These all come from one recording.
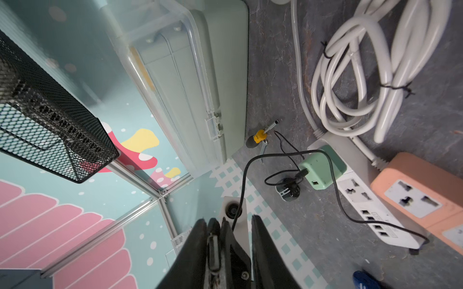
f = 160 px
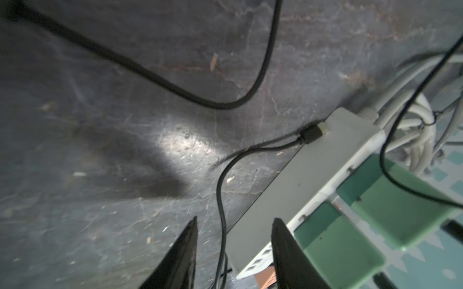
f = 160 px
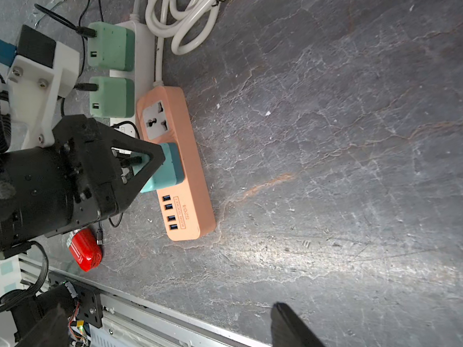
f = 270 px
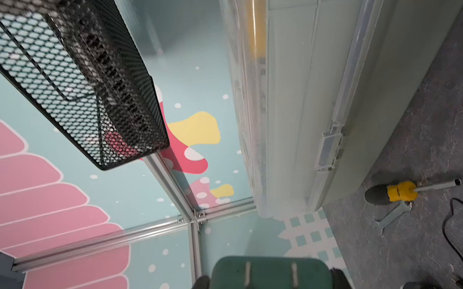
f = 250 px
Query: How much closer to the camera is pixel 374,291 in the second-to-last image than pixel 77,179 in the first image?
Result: 6.7 centimetres
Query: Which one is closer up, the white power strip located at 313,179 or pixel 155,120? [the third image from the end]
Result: pixel 155,120
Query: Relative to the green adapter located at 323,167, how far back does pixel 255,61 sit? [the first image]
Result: 11.0 centimetres
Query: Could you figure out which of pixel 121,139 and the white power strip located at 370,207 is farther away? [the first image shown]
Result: pixel 121,139
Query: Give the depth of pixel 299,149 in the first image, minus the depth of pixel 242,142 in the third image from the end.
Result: 24.3 centimetres
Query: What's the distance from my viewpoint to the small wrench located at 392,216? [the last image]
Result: 38.5 centimetres
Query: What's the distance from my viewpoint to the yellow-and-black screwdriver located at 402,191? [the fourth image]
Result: 32.0 centimetres
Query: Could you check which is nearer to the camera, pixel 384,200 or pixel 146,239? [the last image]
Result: pixel 384,200
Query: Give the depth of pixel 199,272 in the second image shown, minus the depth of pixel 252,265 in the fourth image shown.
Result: 9.2 centimetres
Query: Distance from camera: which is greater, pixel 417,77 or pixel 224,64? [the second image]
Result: pixel 417,77
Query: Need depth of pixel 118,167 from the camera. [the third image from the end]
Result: 7.1 centimetres
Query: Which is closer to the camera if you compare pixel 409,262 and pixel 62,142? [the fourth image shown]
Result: pixel 409,262
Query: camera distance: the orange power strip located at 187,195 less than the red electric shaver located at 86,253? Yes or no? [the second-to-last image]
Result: yes
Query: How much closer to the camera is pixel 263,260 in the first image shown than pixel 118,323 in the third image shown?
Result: 36.5 centimetres
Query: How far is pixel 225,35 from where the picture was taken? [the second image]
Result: 6.2 centimetres
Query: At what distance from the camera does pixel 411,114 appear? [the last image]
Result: 30.9 centimetres
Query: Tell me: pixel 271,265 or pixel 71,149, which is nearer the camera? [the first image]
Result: pixel 271,265
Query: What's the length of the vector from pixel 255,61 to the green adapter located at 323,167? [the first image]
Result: 22.3 centimetres
